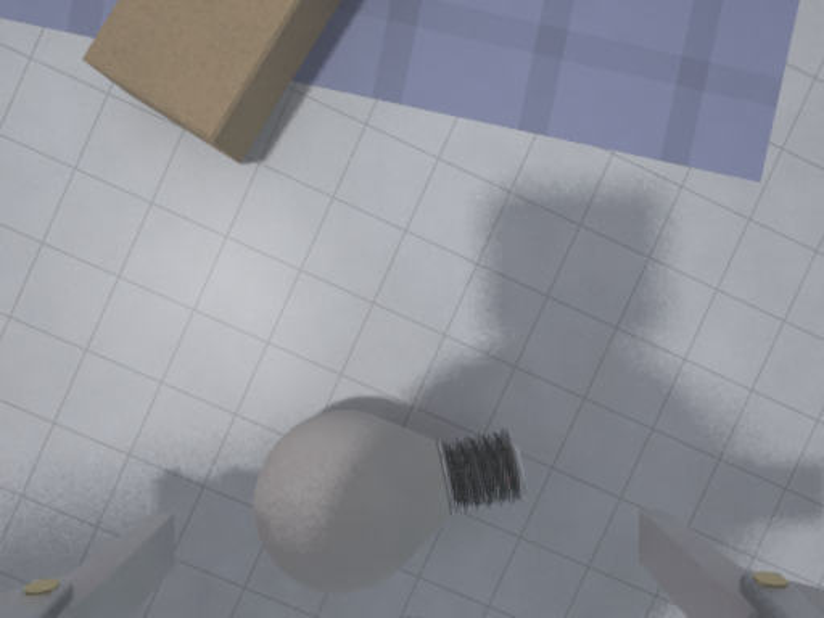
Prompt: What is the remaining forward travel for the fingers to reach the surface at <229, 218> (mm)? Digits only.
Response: 22

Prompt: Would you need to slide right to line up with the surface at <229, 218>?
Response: nope

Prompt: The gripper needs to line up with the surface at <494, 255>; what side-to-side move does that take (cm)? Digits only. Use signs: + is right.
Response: +2.2

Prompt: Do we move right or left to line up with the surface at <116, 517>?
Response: left

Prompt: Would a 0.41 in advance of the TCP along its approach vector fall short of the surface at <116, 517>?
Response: yep

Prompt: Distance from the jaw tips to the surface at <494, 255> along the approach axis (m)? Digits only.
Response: 0.025

